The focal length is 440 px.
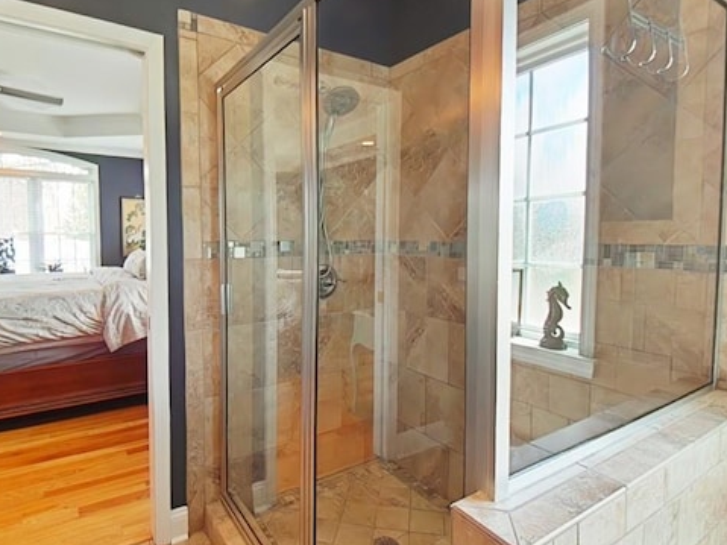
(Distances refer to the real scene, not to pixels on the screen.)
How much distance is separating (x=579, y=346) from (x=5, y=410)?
11.7 ft

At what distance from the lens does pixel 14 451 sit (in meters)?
2.63

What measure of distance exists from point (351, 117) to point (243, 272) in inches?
34.9

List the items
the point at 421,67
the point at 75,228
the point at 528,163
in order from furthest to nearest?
the point at 75,228, the point at 421,67, the point at 528,163

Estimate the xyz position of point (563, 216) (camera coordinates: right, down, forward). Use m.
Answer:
(0.73, -0.21, 1.65)

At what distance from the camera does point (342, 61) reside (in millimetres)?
2096

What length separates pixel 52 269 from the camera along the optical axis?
6.03 meters

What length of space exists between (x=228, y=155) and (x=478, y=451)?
163 cm

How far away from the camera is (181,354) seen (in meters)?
1.93

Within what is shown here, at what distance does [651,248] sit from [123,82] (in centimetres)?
427

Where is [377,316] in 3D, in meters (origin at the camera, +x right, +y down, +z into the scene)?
(0.07, 0.22, 2.28)

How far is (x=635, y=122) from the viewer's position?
1.62 metres

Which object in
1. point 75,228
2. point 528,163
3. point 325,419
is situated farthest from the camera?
point 75,228

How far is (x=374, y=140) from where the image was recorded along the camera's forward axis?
2.20 metres

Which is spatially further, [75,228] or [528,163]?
[75,228]

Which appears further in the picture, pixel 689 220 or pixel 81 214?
pixel 81 214

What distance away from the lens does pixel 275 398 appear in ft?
6.16

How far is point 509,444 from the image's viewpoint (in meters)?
0.92

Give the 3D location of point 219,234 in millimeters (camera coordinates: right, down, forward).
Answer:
(-676, -180, 2009)

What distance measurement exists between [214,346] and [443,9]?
179 cm

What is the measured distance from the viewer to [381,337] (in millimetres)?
2293

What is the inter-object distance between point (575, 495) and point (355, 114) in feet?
5.73

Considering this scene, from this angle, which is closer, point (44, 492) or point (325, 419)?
point (325, 419)
